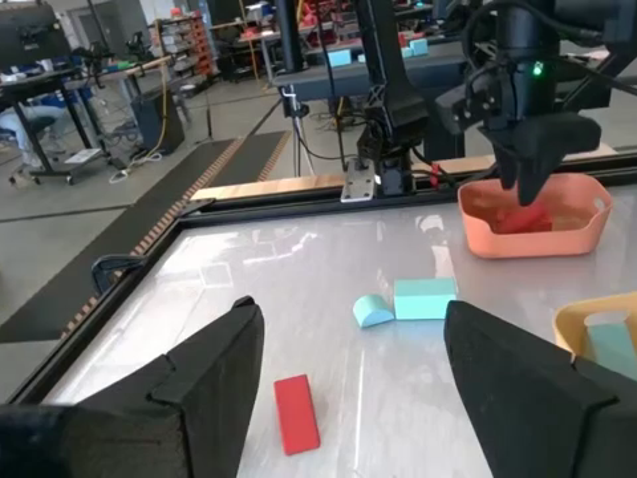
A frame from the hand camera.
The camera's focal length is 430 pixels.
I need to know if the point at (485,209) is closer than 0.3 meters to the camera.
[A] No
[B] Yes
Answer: [A]
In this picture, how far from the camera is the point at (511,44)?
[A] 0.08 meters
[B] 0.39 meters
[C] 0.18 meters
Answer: [B]
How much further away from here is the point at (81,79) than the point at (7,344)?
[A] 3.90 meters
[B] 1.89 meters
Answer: [B]
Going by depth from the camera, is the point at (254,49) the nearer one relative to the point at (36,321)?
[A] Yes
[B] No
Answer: [B]
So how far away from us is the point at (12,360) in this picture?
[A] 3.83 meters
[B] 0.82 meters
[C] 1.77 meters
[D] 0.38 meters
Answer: [C]
